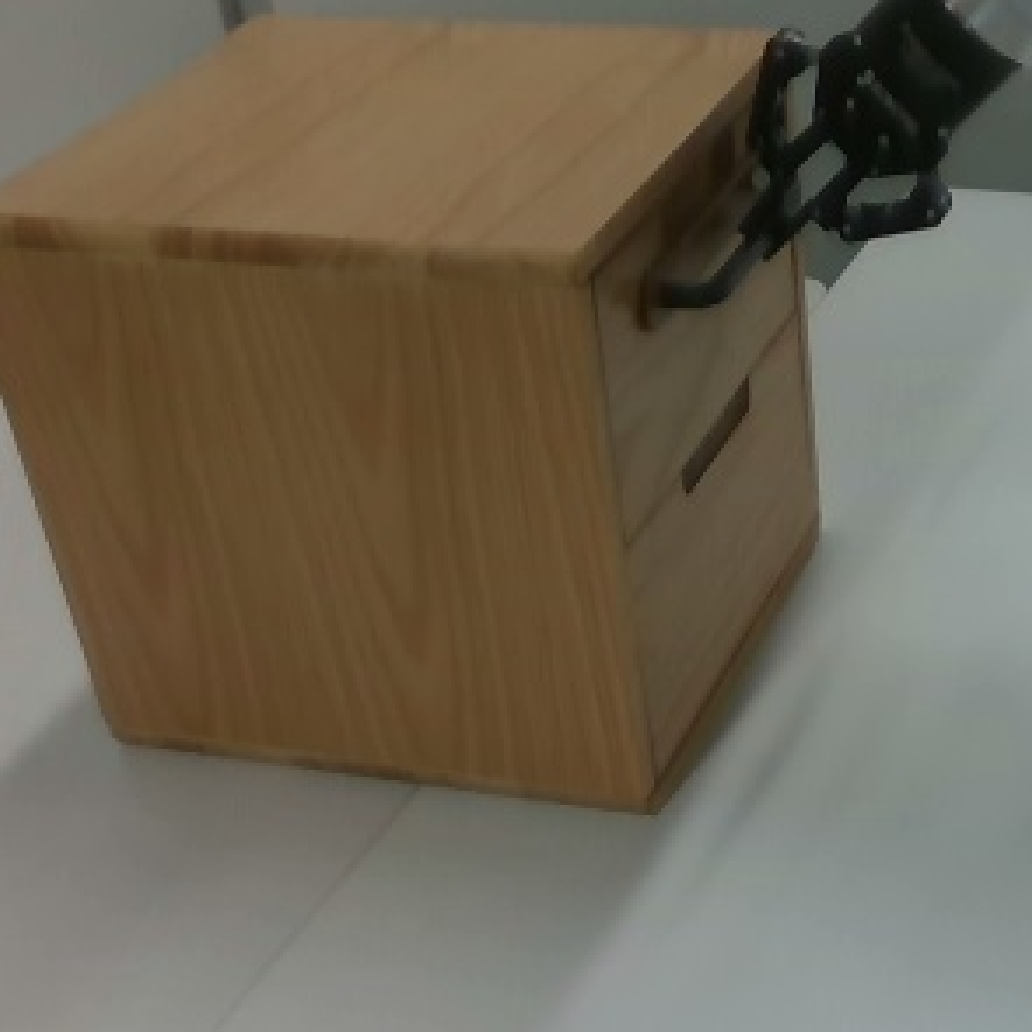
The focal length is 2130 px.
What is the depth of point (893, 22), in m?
1.080
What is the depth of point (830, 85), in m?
1.123
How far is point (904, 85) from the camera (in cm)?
108.5
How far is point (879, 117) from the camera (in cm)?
112.5
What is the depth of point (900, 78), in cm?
108.4
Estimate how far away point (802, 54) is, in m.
1.126
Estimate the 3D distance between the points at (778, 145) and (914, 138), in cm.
7.8
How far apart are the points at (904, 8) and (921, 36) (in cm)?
1.8
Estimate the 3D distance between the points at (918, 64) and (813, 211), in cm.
11.2
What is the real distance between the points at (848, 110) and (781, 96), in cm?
4.0
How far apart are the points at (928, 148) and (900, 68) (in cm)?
5.5
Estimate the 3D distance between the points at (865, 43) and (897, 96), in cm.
3.2
